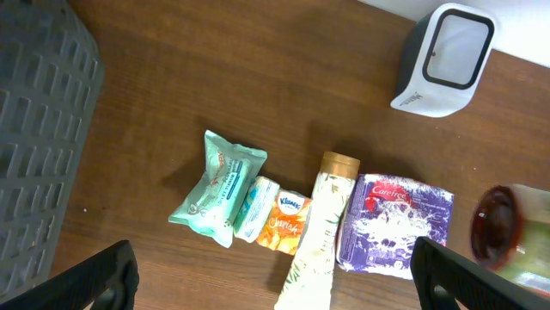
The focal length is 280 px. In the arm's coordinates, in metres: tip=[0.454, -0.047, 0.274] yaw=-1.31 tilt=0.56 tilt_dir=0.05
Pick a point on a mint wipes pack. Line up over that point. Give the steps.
Mint wipes pack: pixel (207, 211)
Where the gripper would land: (248, 202)
Gap right in the picture ≈ -0.047 m
Gap up in the picture ≈ -0.009 m
Picture right, in the arm's axes = (cos(yaw), sin(yaw)) = (cos(-1.31), sin(-1.31)) = (0.258, -0.966)
Picture up, in the arm's axes = (-sin(yaw), cos(yaw)) = (0.966, 0.258)
Move = gap right × picture right + gap up × picture up = -0.047 × (0.258, -0.966) + (-0.009) × (0.966, 0.258) = (-0.021, 0.043) m
Target = tip + move = (0.454, -0.047) + (-0.021, 0.043) = (0.433, -0.004) m
Length of the move = √((-0.021)² + 0.043²) = 0.048 m
Already lined up (within 0.02 m)? 0.048 ≥ 0.02, so no
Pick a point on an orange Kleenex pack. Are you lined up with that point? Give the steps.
Orange Kleenex pack: pixel (279, 237)
Where the gripper would land: (248, 202)
Gap right in the picture ≈ 0.039 m
Gap up in the picture ≈ -0.044 m
Picture right, in the arm's axes = (cos(yaw), sin(yaw)) = (cos(-1.31), sin(-1.31)) = (0.258, -0.966)
Picture up, in the arm's axes = (-sin(yaw), cos(yaw)) = (0.966, 0.258)
Move = gap right × picture right + gap up × picture up = 0.039 × (0.258, -0.966) + (-0.044) × (0.966, 0.258) = (-0.032, -0.049) m
Target = tip + move = (0.454, -0.047) + (-0.032, -0.049) = (0.422, -0.096) m
Length of the move = √((-0.032)² + (-0.049)²) = 0.059 m
Lined up (within 0.02 m)? 0.059 ≥ 0.02, so no
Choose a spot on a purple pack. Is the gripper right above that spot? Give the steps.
Purple pack: pixel (400, 209)
Where the gripper would land: (248, 202)
Gap right in the picture ≈ 0.181 m
Gap up in the picture ≈ -0.008 m
Picture right, in the arm's axes = (cos(yaw), sin(yaw)) = (cos(-1.31), sin(-1.31)) = (0.258, -0.966)
Picture up, in the arm's axes = (-sin(yaw), cos(yaw)) = (0.966, 0.258)
Move = gap right × picture right + gap up × picture up = 0.181 × (0.258, -0.966) + (-0.008) × (0.966, 0.258) = (0.039, -0.177) m
Target = tip + move = (0.454, -0.047) + (0.039, -0.177) = (0.493, -0.224) m
Length of the move = √(0.039² + (-0.177)²) = 0.181 m
Lined up (within 0.02 m)? 0.181 ≥ 0.02, so no
